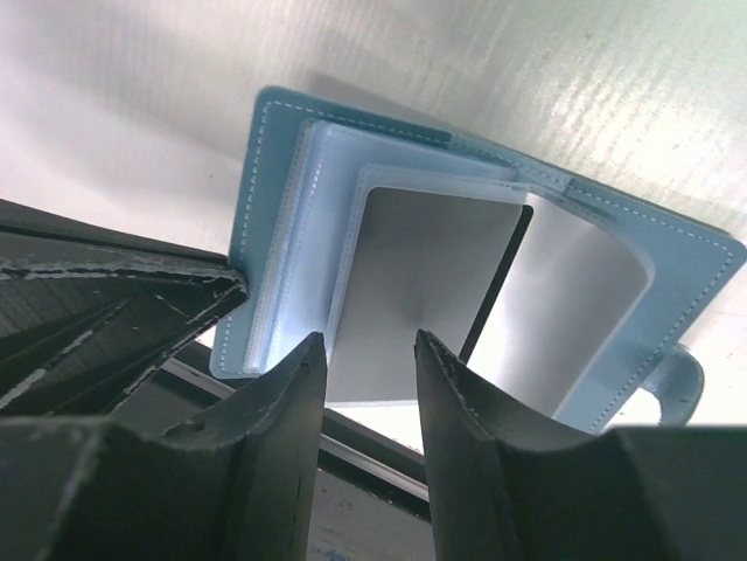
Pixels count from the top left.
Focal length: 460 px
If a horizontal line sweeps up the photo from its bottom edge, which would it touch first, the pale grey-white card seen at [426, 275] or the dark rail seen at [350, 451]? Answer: The dark rail
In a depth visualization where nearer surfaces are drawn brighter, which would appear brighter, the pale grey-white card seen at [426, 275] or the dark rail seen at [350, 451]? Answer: The pale grey-white card
